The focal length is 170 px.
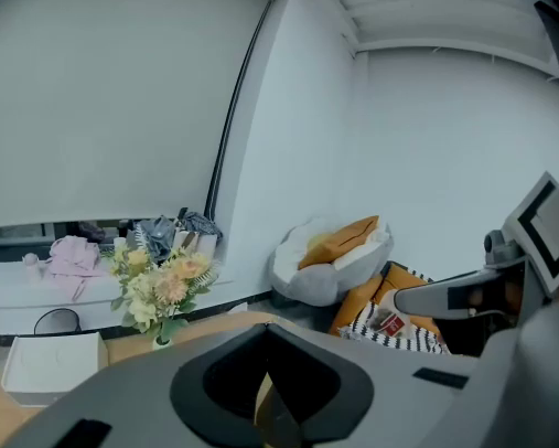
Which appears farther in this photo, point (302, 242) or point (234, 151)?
point (302, 242)

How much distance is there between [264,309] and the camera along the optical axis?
1.238 metres

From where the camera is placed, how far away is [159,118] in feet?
2.263

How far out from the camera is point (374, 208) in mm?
1303

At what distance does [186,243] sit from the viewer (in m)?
0.757

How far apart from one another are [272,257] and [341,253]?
0.537 metres

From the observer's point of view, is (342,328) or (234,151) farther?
(234,151)

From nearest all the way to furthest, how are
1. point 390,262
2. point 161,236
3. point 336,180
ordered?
point 161,236 < point 390,262 < point 336,180

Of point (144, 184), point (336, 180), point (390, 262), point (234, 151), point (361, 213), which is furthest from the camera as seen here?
point (336, 180)

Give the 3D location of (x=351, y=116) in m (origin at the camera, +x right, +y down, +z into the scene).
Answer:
(0.686, -1.038, 1.433)

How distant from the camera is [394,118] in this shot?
3.889ft

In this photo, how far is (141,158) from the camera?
68.5 cm

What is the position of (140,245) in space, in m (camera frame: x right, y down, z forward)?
(-0.263, 0.034, 0.255)

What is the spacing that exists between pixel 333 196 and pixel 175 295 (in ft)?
5.031

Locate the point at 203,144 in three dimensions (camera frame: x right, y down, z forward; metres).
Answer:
(-0.448, -0.495, 0.916)

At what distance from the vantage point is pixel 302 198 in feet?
4.305

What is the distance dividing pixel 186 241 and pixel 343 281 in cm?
81.4

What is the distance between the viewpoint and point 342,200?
1.492 m

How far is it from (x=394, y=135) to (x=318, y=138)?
0.656m

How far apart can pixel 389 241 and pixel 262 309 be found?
1.042 m

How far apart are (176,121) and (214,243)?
0.714 meters

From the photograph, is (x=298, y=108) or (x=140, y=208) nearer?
(x=140, y=208)

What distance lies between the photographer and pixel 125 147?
0.606 meters
